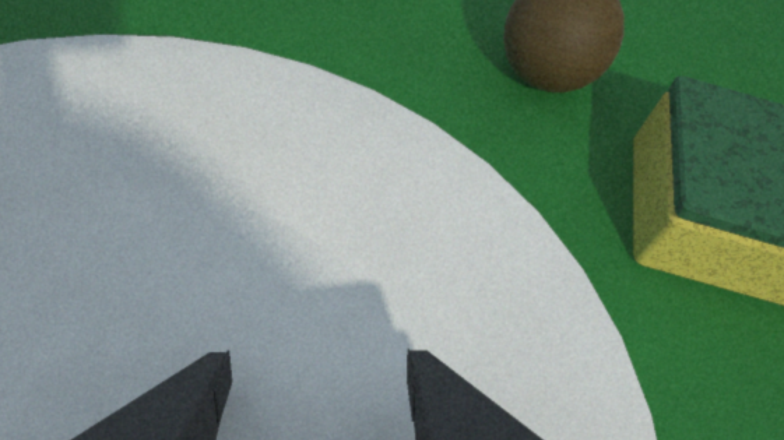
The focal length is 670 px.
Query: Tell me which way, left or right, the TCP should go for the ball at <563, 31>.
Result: Right
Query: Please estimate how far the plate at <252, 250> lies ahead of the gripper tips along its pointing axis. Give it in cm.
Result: Roughly 3.7 centimetres
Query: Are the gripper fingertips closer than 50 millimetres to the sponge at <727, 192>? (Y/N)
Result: N
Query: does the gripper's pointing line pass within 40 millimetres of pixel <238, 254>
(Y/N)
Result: Y
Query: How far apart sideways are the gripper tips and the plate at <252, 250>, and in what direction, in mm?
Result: Left by 21 millimetres
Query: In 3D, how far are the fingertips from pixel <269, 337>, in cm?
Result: Roughly 2.0 centimetres
